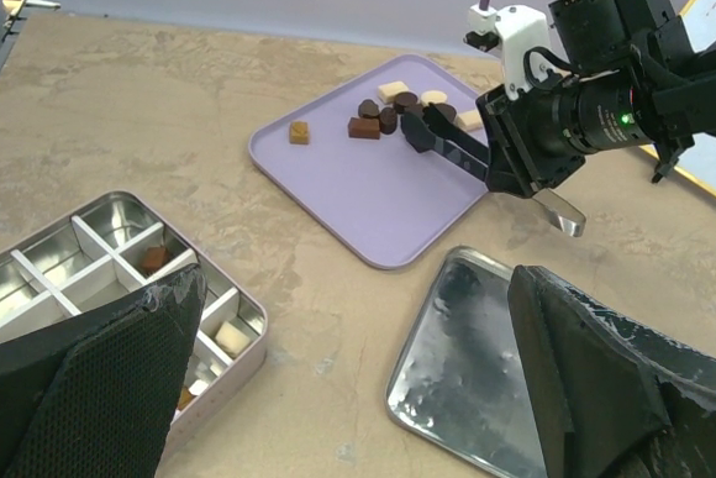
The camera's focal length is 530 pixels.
The left-right offset of the compartmented silver tin at (12, 301) with respect to the end effector is 28 cm to the left.
The distance from the fingertips to the lilac tray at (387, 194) is 42 cm.
